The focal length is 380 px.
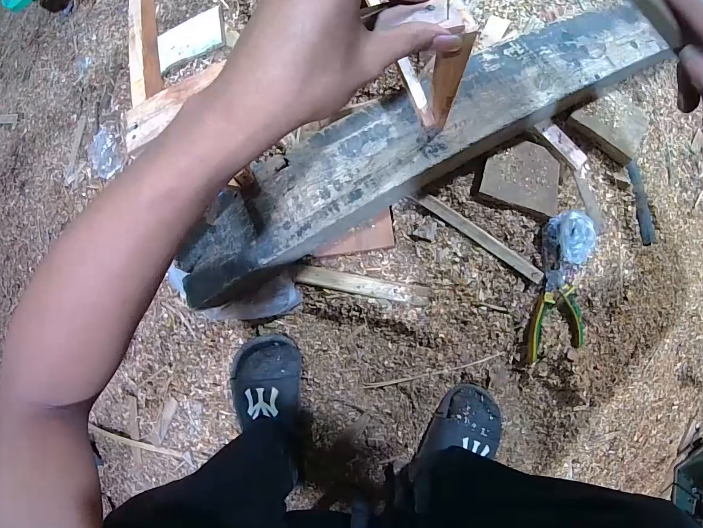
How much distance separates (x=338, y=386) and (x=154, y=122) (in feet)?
1.504

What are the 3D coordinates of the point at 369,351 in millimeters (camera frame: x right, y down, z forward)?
(26, 130, 551)

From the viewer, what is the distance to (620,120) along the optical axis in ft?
1.474

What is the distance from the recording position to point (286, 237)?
45.1 cm

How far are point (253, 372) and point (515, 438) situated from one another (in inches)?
17.31

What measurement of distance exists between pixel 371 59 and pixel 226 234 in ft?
1.148

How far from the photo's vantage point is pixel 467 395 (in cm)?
53.2

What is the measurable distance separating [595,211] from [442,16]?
1.503 ft

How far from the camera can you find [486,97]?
1.377 feet

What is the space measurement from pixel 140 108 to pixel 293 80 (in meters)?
0.141

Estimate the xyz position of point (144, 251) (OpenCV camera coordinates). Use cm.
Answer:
(-10.5, -0.6, 16.9)

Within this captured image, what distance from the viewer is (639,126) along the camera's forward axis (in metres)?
0.448

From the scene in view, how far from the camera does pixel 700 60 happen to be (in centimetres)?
8.9

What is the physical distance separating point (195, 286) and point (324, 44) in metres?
0.404

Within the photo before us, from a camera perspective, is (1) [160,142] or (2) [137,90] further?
(2) [137,90]

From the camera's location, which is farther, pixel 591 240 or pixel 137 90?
pixel 591 240

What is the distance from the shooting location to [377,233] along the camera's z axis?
20.27 inches

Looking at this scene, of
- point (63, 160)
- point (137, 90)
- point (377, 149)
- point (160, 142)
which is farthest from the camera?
point (63, 160)

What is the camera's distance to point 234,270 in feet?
1.512

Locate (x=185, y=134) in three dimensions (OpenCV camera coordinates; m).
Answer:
(-0.081, -0.061, 0.160)

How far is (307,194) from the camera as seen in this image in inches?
17.68

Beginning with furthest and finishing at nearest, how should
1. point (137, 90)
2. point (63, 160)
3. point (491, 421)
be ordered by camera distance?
point (63, 160)
point (491, 421)
point (137, 90)
